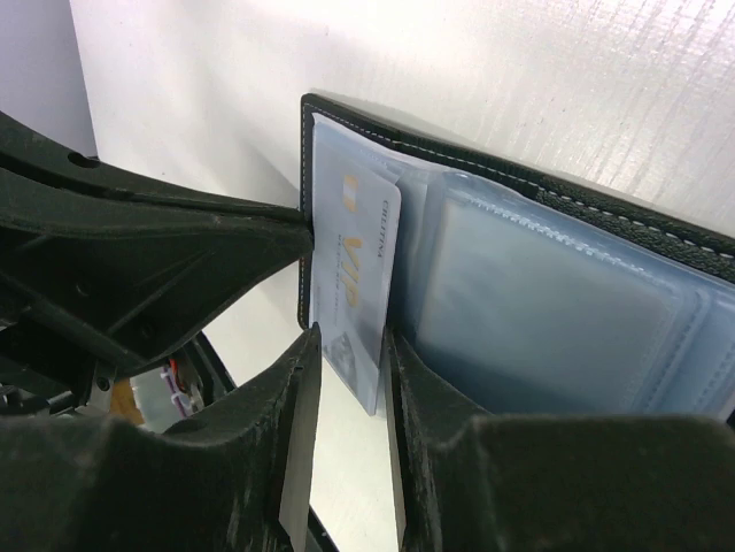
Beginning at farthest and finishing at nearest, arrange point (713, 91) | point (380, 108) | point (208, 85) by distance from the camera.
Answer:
point (208, 85) → point (380, 108) → point (713, 91)

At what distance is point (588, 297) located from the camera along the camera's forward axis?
91 mm

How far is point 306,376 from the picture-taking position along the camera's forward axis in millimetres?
110

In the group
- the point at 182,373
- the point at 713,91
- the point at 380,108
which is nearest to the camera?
the point at 713,91

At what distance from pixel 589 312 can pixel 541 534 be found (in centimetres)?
7.1

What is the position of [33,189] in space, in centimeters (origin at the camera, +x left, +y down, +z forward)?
(9.9, -2.6, 13.1)

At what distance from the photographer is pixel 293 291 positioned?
216mm

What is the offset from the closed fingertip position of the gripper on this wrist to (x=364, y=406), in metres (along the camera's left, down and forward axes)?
(-0.004, 0.028, 0.020)

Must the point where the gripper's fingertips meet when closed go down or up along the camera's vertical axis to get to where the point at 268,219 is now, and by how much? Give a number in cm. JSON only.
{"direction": "up", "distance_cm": 4.2}

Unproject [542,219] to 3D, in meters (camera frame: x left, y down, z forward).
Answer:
(-0.036, -0.012, 0.095)

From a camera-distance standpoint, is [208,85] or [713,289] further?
[208,85]

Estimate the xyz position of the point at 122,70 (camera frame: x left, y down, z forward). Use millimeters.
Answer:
(196, -164, 352)

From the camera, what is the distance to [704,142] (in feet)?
0.249

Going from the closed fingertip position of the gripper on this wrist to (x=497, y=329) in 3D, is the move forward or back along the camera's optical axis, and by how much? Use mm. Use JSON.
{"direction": "back", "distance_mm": 41}

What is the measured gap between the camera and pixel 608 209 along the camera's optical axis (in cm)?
8.9

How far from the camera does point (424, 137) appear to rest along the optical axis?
0.410 feet

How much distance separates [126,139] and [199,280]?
306 millimetres

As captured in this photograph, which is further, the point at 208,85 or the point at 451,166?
the point at 208,85

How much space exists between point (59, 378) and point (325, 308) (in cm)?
9.5

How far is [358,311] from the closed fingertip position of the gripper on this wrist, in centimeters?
1.1

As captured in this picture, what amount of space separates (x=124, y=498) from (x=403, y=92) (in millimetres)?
118

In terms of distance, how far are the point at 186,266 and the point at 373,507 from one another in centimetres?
14.1

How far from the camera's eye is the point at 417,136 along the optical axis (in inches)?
4.93

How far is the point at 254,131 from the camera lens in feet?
0.672

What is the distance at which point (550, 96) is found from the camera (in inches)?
3.72

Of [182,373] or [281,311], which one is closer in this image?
[281,311]

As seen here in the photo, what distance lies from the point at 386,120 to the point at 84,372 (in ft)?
0.449
